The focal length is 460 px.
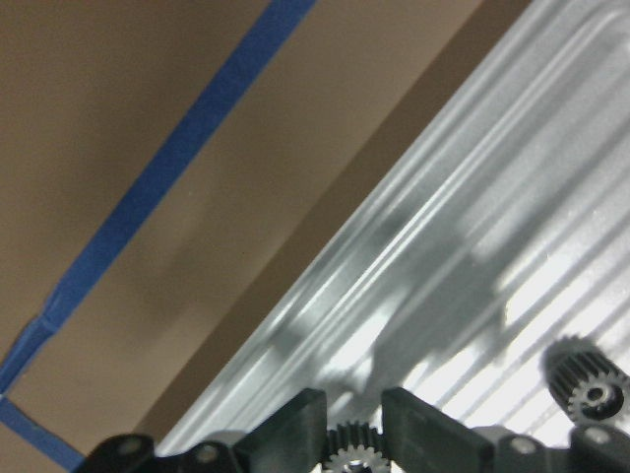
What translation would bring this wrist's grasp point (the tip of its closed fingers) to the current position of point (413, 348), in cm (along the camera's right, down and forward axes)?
(1.9, -2.2, -1.3)

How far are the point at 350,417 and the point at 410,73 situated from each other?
0.111m

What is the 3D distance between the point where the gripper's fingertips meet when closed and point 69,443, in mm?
103

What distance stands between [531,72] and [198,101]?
96 mm

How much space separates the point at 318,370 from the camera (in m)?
0.151

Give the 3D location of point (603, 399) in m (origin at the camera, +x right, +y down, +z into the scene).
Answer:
(0.087, 0.049, 0.138)

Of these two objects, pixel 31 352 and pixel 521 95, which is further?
pixel 31 352

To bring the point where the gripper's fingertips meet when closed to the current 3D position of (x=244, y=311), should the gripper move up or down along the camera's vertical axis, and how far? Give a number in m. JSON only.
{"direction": "up", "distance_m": 0.033}

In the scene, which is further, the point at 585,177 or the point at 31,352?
the point at 31,352

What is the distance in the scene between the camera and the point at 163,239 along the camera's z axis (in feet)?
0.481

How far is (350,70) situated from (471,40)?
0.112 ft

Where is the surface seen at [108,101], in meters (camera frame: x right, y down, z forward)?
(-0.063, -0.041, 0.139)

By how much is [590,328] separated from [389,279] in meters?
0.064

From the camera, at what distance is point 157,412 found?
0.160 metres

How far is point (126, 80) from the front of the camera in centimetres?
13.7

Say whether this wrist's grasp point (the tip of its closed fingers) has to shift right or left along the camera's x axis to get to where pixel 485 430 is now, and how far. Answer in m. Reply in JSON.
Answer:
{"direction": "right", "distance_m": 0.032}

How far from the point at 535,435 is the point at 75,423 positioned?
0.159 meters

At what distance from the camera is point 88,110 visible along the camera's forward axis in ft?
0.458

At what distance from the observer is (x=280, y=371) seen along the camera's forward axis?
0.497 ft

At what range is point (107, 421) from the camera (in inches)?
6.38

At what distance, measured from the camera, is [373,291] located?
14.4cm

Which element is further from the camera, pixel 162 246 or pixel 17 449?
pixel 17 449

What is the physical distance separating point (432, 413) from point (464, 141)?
0.076 meters

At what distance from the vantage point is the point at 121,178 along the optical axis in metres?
0.143

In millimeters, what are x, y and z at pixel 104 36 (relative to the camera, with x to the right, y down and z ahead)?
(-63, -59, 135)
